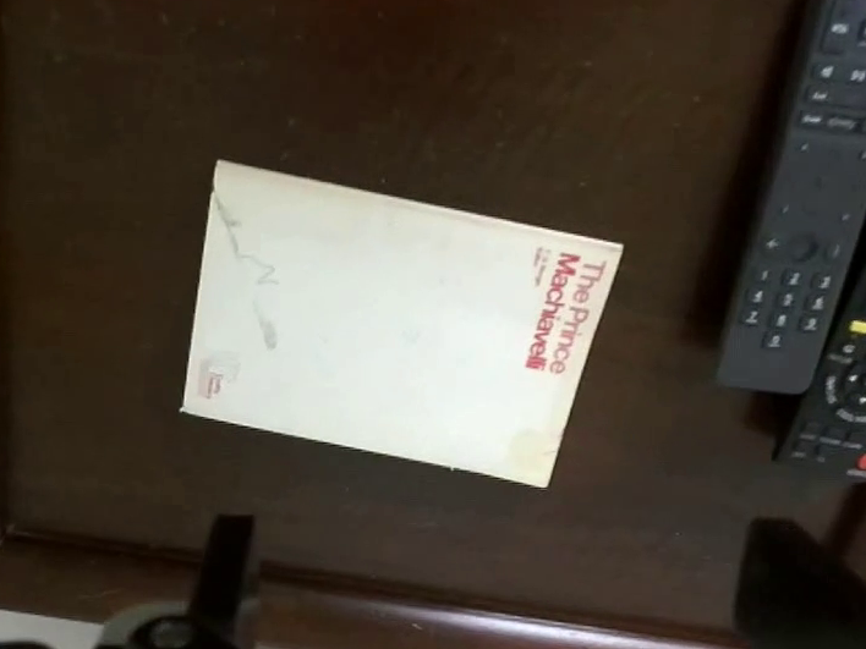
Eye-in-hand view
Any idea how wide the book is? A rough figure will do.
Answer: 13 centimetres
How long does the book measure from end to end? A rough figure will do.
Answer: 19 centimetres
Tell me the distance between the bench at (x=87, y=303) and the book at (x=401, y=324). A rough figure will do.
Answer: 15 centimetres
